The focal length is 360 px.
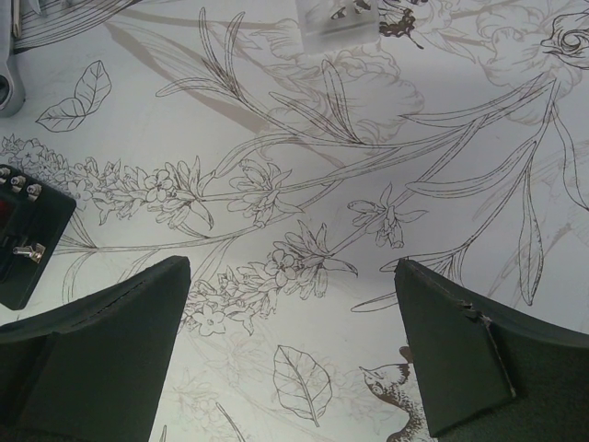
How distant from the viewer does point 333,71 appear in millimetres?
237

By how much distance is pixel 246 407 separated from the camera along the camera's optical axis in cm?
21.8

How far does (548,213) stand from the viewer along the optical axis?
206 mm

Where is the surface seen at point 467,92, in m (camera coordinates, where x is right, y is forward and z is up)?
(0.105, 0.222, 0.081)

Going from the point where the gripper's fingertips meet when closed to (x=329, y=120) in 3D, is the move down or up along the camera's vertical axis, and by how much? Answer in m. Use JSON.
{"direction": "up", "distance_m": 0.084}

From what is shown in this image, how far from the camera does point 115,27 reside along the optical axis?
26.8 centimetres

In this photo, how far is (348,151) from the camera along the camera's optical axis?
0.749 ft

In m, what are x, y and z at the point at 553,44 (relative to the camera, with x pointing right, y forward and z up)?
(0.156, 0.218, 0.109)

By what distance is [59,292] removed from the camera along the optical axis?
24.7 centimetres

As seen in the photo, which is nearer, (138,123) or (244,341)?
(244,341)

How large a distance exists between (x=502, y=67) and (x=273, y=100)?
5.67 inches

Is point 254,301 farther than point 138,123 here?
No

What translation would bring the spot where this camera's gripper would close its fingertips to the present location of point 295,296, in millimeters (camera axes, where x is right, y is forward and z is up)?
(5, 73, -27)

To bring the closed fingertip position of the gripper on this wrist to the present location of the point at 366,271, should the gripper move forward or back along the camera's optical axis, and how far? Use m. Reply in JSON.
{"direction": "forward", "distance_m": 0.068}

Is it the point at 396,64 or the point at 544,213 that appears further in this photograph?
the point at 396,64

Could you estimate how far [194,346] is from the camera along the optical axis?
0.228 metres

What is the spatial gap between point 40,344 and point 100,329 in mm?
18

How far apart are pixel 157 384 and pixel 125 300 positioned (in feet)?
0.127

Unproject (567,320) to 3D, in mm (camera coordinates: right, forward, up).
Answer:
(149, 197, -54)

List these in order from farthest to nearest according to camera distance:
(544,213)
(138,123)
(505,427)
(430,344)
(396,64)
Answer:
(138,123)
(396,64)
(544,213)
(430,344)
(505,427)

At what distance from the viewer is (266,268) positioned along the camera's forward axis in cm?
22.7

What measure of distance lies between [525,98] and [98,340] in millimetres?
249

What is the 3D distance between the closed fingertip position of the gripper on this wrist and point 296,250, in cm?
7.7

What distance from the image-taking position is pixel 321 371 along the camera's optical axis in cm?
21.4

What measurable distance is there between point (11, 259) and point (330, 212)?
0.220m

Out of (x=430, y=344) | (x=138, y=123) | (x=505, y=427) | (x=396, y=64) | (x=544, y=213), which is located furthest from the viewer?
(x=138, y=123)
